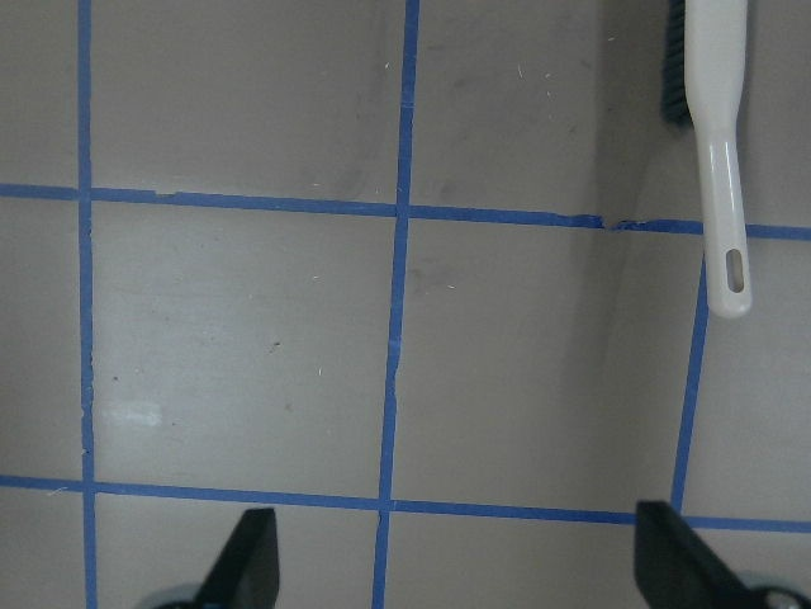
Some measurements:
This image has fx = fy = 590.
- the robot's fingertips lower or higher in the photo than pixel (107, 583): higher
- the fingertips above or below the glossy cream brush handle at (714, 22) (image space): below
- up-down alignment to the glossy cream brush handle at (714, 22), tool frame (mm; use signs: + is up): 216
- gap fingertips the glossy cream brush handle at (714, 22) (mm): 370
